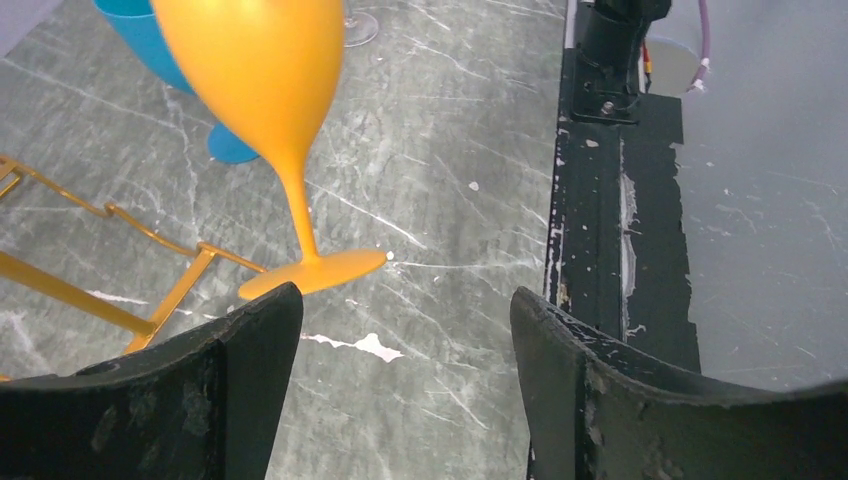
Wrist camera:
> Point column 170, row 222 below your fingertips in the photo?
No.
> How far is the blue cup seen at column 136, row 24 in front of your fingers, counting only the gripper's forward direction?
The blue cup seen at column 136, row 24 is 22.7 cm ahead.
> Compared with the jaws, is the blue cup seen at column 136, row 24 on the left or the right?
Left!
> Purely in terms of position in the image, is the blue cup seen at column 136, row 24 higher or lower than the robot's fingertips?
In the image, the blue cup seen at column 136, row 24 appears higher than the robot's fingertips.
